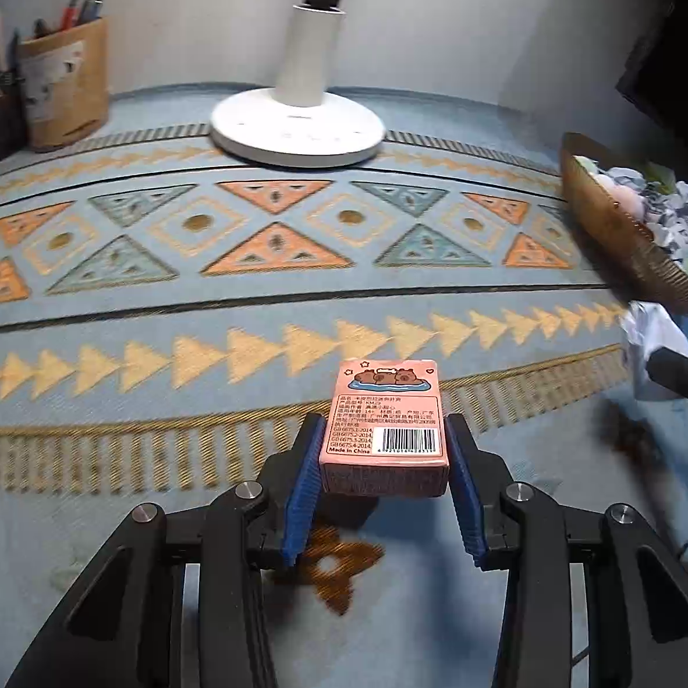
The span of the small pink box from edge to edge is 36 millimetres.
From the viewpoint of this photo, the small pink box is 102 millimetres away.
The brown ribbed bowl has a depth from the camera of 228 millimetres.
